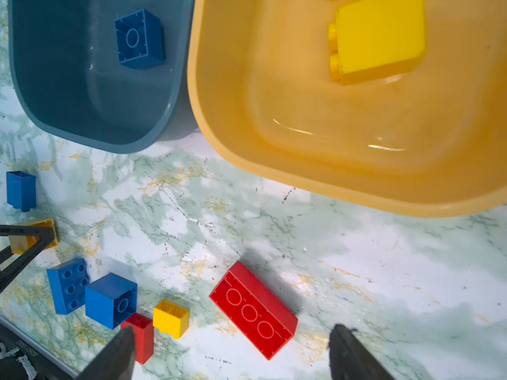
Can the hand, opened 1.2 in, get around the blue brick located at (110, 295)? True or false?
false
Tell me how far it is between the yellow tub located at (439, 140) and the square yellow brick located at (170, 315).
9 in
